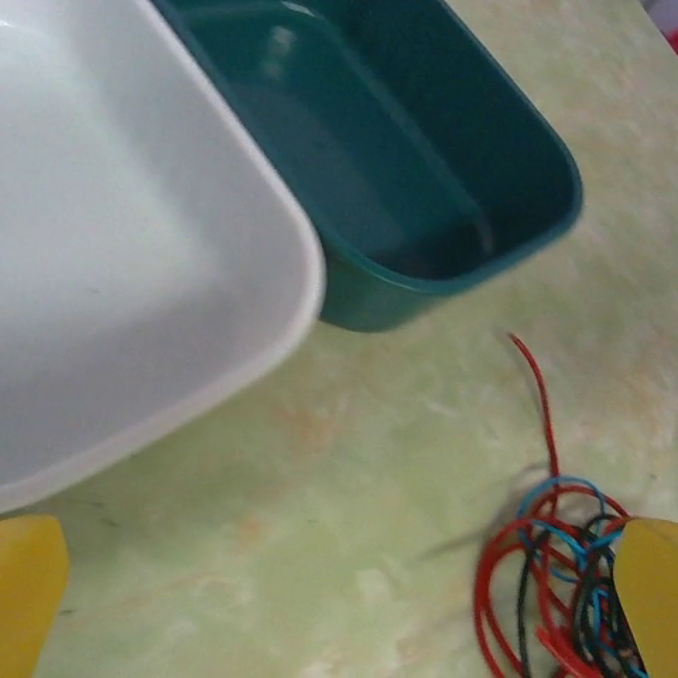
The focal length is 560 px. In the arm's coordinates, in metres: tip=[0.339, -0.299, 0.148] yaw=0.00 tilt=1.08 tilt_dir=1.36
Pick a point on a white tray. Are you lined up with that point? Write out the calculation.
White tray: at (102, 260)
Spot straight below the gripper: (209, 586)
Offset right in the picture ~ -0.063 m
Offset up in the picture ~ 0.124 m
Picture right, in the arm's axes = (cos(yaw), sin(yaw)) = (cos(0.00), sin(0.00)) = (1.000, 0.000)
Picture up, in the arm's axes = (-sin(yaw), cos(yaw)) = (0.000, 1.000)
Move = offset right * picture right + offset up * picture up = -0.063 * (1.000, 0.000) + 0.124 * (0.000, 1.000) = (-0.063, 0.124) m
New position = tip + move = (0.339, -0.299) + (-0.063, 0.124) = (0.276, -0.175) m
Distance to move = sqrt((-0.063)**2 + 0.124**2) = 0.139 m
Lined up (within 0.02 m)? 0.139 >= 0.02, so no
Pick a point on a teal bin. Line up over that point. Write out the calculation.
Teal bin: at (428, 175)
Spot straight below the gripper: (209, 586)
Offset right in the picture ~ 0.100 m
Offset up in the picture ~ 0.232 m
Picture right, in the arm's axes = (cos(yaw), sin(yaw)) = (cos(0.00), sin(0.00)) = (1.000, 0.000)
Picture up, in the arm's axes = (-sin(yaw), cos(yaw)) = (0.000, 1.000)
Move = offset right * picture right + offset up * picture up = 0.100 * (1.000, 0.000) + 0.232 * (0.000, 1.000) = (0.100, 0.232) m
New position = tip + move = (0.339, -0.299) + (0.100, 0.232) = (0.439, -0.067) m
Distance to move = sqrt(0.100**2 + 0.232**2) = 0.253 m
Lined up before the move (within 0.02 m)? 0.253 >= 0.02, so no
